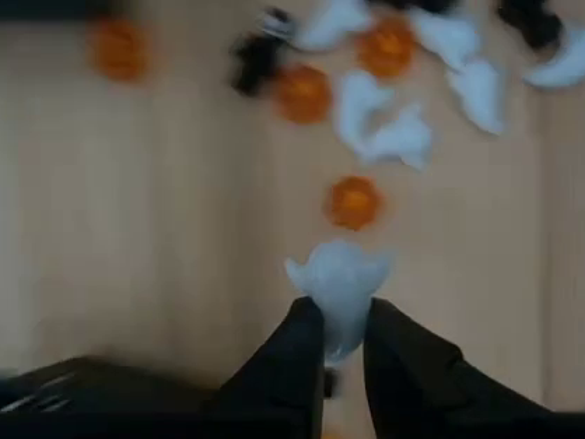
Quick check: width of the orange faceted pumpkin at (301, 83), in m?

approximately 0.022 metres

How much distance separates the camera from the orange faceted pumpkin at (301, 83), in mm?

approximately 180 millimetres

